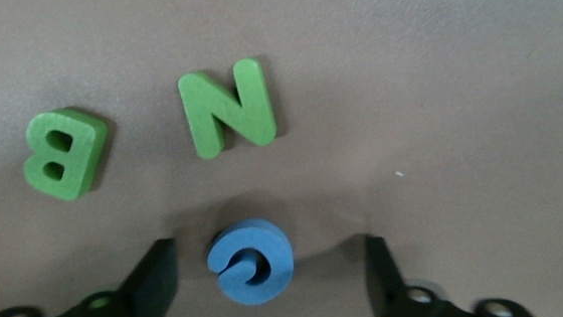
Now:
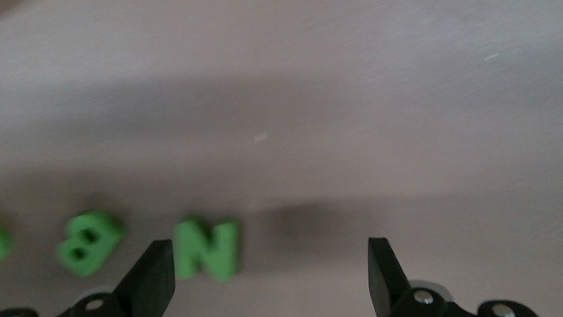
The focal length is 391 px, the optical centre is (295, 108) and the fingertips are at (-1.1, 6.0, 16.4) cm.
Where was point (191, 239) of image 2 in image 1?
[206, 92]
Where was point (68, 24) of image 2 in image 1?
out of view
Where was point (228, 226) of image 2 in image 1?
[250, 64]
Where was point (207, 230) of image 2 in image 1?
[223, 84]
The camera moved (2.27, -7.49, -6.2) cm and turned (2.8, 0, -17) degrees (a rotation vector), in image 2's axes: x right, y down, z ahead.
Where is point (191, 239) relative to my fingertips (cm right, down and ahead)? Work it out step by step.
Match in image 1: (206, 92)
Lens distortion: small
Corrected for the turn = (206, 92) rotated by (-2.8, 0, 17) degrees = (212, 86)
Shift in y = 86 − 239 = -153 px
Pixels from centre = 86 − 108 = -22 px
Depth = (focal length × move down − pixels from centre × move ahead) / shift = (391 × (-7.49) − (-22) × (-6.2)) / (-153) = (-2928.59 − 136.4) / (-153) = -3064.99 / (-153) = 20.0 cm
Right of the camera = (x − centre x) × depth / focal length = (191 − 295) × 20.0 / 391 = -5.3 cm
Down from the camera = (y − centre y) × depth / focal length = (239 − 108) × 20.0 / 391 = 6.7 cm
From the fingertips = (right, down, depth) − fingertips = (-5.3, 6.7, 20.0) − (-1.1, 6.0, 16.4) = (-4.2, 0.7, 3.6) cm
Is that point where the fingertips would close? no
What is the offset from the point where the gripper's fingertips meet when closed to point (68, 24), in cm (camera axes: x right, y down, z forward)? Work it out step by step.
Match in image 1: out of view, so can't triangulate
Estimated depth ≈ 20.4 cm
Right of the camera ≈ -12.0 cm
Down from the camera ≈ -4.4 cm
From the fingertips = (right, down, depth) − fingertips = (-12.0, -4.4, 20.4) − (-1.1, 6.0, 16.4) = (-10.9, -10.4, 4.0) cm
Is that point where the fingertips would close? no
